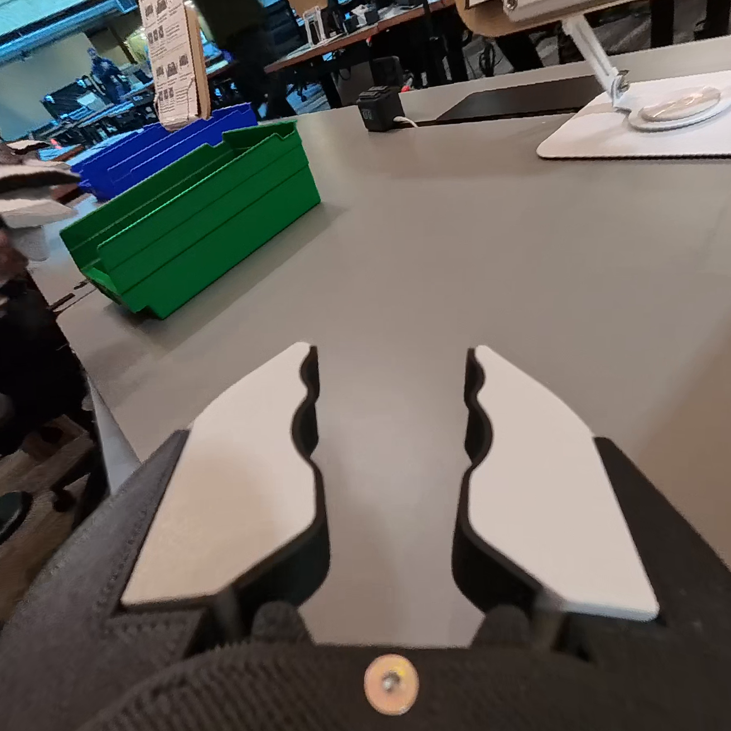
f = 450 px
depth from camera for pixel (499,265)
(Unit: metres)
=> Looks like 0.358 metres.
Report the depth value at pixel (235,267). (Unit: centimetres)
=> Maybe 57.9 centimetres.
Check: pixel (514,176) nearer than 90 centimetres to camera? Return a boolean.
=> True
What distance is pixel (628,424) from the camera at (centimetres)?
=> Its depth is about 21.5 centimetres.
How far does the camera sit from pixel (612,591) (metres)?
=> It's 0.062 metres away.
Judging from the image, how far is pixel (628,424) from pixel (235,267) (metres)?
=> It comes to 0.492 metres.
